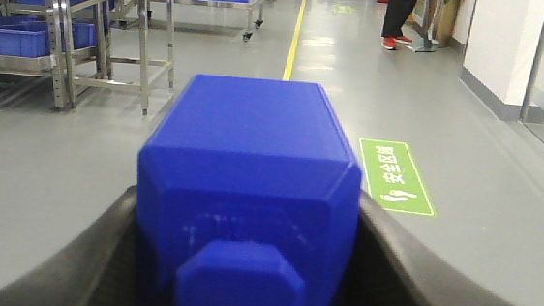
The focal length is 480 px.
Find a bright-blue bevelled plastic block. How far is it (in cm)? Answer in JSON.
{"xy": [245, 161], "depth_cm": 9.4}
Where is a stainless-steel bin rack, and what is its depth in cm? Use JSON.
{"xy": [50, 0], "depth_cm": 265.9}
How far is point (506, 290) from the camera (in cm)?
162.7
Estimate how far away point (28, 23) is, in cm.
294.6
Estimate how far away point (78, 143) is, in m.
2.504
